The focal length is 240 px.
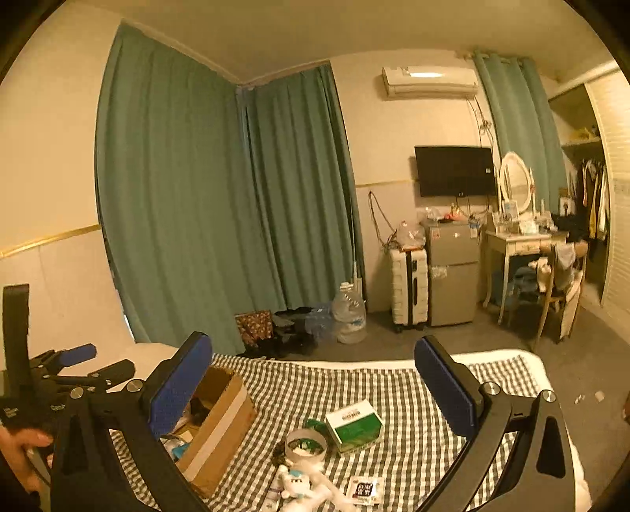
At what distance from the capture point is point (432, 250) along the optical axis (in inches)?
61.53

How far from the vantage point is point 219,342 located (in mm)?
1501

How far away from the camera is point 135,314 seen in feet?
2.926

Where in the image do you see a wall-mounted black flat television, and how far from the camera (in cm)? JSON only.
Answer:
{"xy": [455, 170], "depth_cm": 163.8}

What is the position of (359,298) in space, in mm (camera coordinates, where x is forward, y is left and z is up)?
(1758, -328, -254)

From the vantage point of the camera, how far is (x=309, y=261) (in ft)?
7.536

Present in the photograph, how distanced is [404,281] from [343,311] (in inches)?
19.24

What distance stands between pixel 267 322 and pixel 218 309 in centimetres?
54.9

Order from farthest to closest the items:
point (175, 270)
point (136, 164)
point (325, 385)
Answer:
point (175, 270) → point (136, 164) → point (325, 385)

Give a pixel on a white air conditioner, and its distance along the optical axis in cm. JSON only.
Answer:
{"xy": [429, 81], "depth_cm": 139.9}

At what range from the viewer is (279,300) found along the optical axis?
2.421 meters

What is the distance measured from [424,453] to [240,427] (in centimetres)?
39.4

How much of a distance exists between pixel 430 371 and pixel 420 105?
225.4 centimetres

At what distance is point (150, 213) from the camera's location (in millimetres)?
1060

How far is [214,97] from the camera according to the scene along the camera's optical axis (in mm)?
1550

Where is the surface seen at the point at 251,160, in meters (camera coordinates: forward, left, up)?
(2.115, 0.605, 0.995)

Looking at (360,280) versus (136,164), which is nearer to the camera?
(136,164)

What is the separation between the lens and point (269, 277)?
7.705 feet

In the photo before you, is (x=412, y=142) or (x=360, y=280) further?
(x=360, y=280)
